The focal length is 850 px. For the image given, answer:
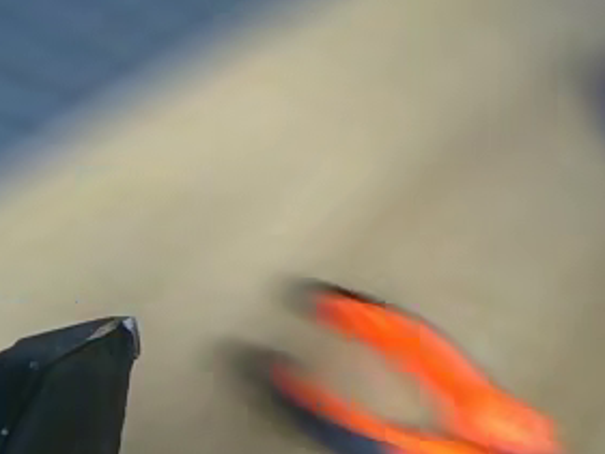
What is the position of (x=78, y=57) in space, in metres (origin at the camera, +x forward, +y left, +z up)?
(0.311, 0.080, 0.061)

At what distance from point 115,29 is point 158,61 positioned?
28 mm

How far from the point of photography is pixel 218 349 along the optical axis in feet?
0.909

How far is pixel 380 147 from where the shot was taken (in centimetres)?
34.7

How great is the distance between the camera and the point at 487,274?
0.306m

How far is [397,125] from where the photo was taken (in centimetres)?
35.6

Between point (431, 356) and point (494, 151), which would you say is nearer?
point (431, 356)

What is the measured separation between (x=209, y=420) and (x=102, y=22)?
14.8 cm

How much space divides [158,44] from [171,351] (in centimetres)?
12.8

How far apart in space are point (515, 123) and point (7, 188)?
0.206m

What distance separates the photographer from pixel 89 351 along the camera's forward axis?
88 mm

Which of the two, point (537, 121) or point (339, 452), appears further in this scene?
point (537, 121)

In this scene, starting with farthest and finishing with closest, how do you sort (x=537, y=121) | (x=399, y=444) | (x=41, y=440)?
(x=537, y=121) → (x=399, y=444) → (x=41, y=440)

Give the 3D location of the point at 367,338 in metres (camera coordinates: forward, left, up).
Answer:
(0.281, -0.022, -0.037)

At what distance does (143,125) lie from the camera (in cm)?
33.8

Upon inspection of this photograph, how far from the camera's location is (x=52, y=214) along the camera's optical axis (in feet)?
1.013

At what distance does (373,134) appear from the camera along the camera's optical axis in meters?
0.351

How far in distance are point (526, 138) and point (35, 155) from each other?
7.73 inches

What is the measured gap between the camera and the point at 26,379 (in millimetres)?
76

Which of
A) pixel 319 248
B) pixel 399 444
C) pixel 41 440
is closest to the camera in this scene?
pixel 41 440

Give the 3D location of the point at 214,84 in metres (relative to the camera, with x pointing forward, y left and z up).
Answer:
(0.357, 0.036, 0.058)

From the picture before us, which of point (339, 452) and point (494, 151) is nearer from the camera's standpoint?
point (339, 452)

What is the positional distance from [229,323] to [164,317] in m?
0.021
